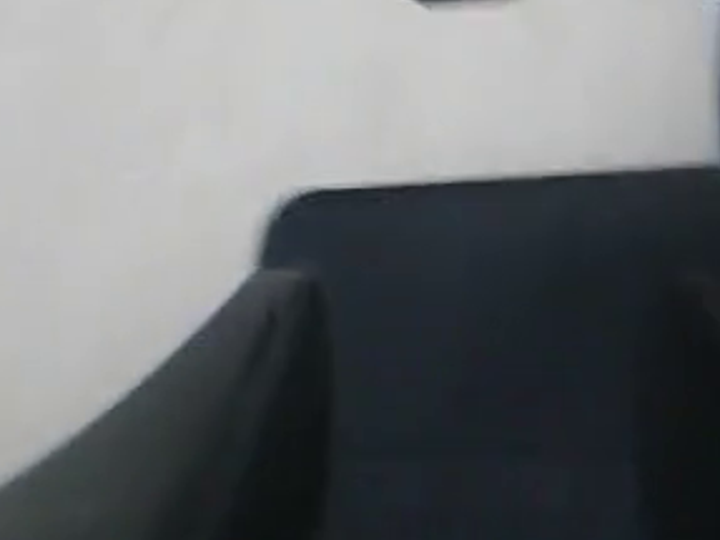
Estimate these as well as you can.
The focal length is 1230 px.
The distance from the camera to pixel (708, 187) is 25.5 centimeters.
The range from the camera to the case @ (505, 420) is 26.0 centimeters.
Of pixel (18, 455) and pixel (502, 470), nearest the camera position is pixel (502, 470).
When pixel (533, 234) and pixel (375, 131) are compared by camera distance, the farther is pixel (375, 131).
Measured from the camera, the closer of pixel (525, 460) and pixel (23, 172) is pixel (525, 460).
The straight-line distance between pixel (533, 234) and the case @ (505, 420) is 4.0 centimeters.
